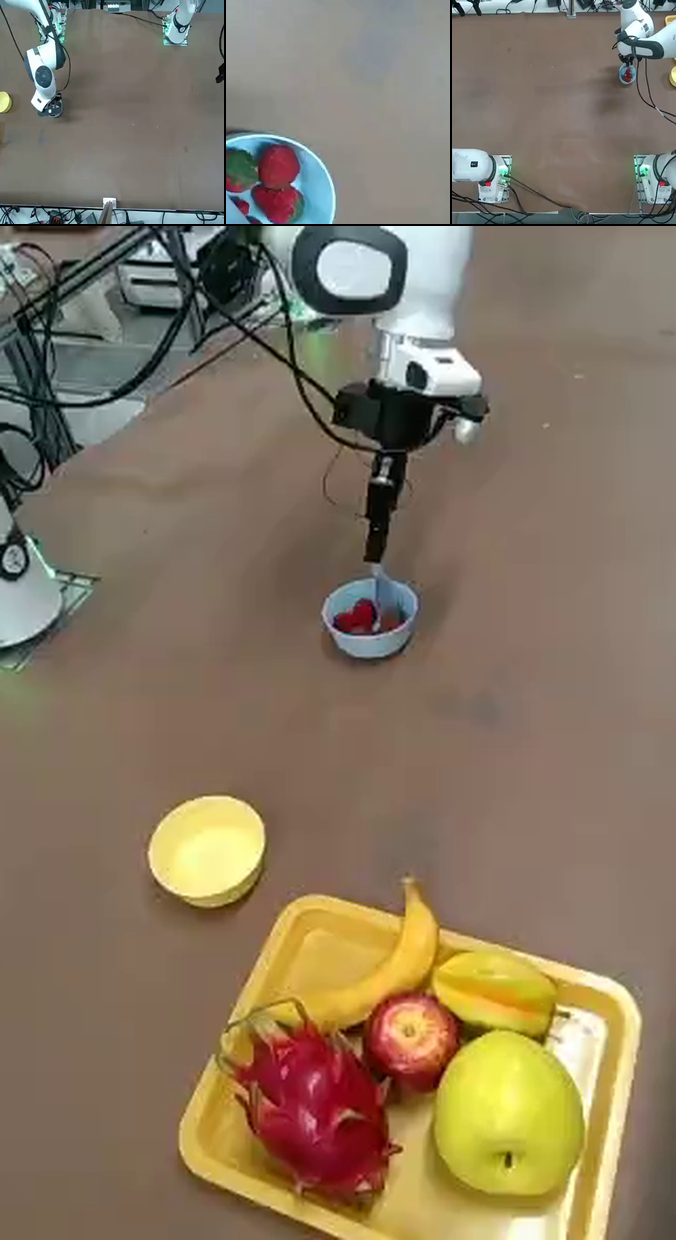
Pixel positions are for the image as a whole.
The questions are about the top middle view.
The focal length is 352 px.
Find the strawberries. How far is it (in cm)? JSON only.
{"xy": [277, 167], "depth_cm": 24.9}
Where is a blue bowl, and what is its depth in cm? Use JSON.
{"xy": [317, 218], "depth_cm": 27.1}
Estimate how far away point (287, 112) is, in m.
0.276
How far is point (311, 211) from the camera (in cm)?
27.7
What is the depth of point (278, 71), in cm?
26.3
